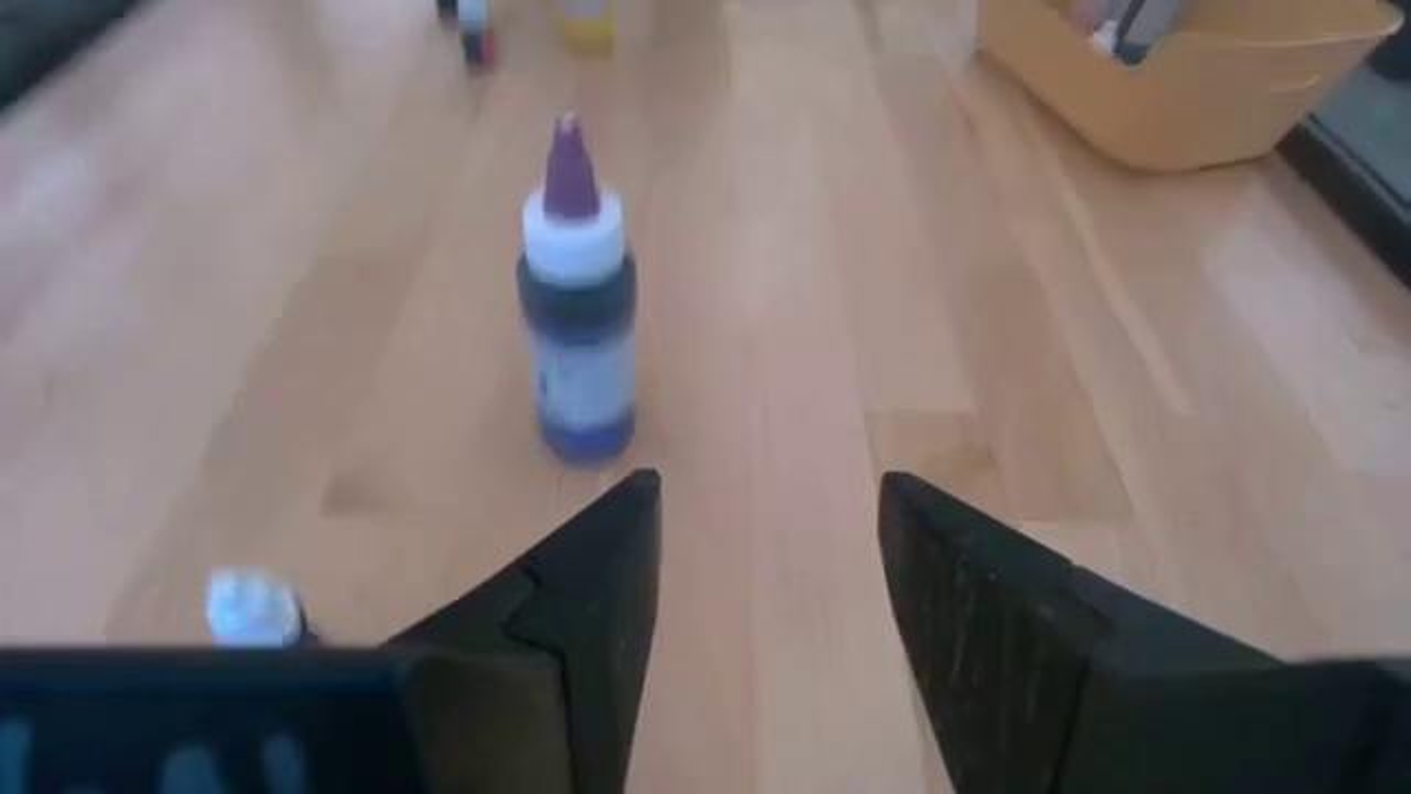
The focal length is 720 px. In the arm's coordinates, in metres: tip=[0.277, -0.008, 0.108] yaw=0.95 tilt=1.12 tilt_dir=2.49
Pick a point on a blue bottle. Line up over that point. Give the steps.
Blue bottle: pixel (576, 272)
Spot straight below the gripper: (715, 751)
Error right in the picture ≈ -0.044 m
Error up in the picture ≈ 0.092 m
Picture right, in the arm's axes = (cos(yaw), sin(yaw)) = (cos(0.95), sin(0.95)) = (0.582, 0.813)
Picture up, in the arm's axes = (-sin(yaw), cos(yaw)) = (-0.813, 0.582)
Move = error right × picture right + error up × picture up = -0.044 × (0.582, 0.813) + 0.092 × (-0.813, 0.582) = (-0.100, 0.018) m
Goal = tip + move = (0.277, -0.008) + (-0.100, 0.018) = (0.177, 0.010) m
Distance to move = √((-0.100)² + 0.018²) = 0.102 m
Lined up already (within 0.02 m)? 0.102 ≥ 0.02, so no
